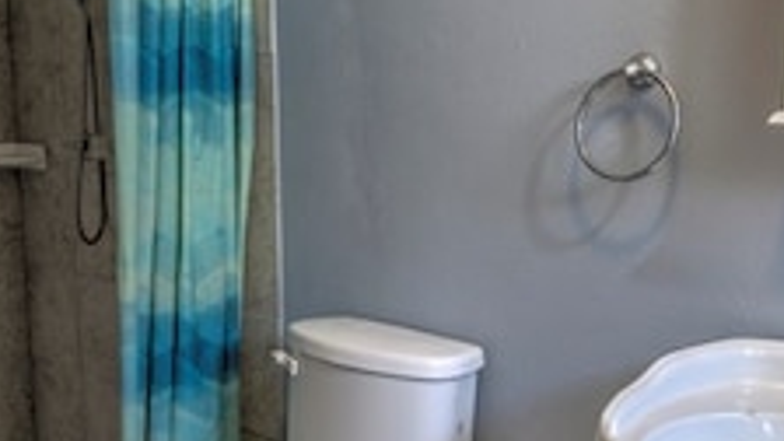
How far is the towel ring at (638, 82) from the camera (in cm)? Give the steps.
Endpoints: (628, 58), (628, 183)
Physical size ≈ 19.8 cm
Size in the image = 183 - 58 = 125 px
Focal length ≈ 990 px
Depth = focal length * physical size / size in the image = 990 * 19.8 / 125 = 156.8 cm
